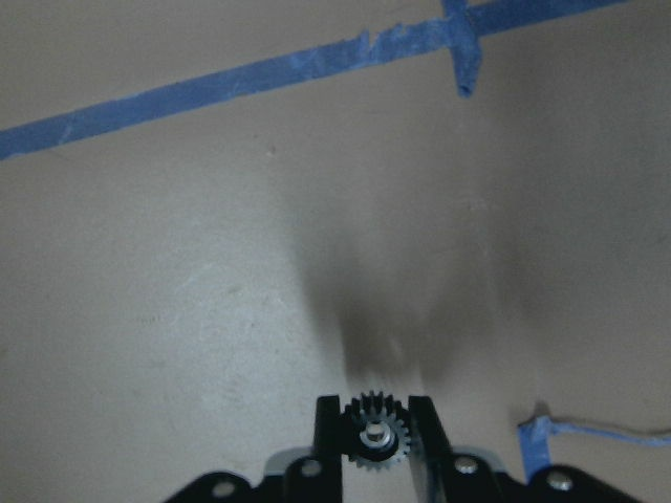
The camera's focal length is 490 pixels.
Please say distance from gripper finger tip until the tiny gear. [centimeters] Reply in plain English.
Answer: Measured from the fingertips, the tiny gear is 1.2 cm away.
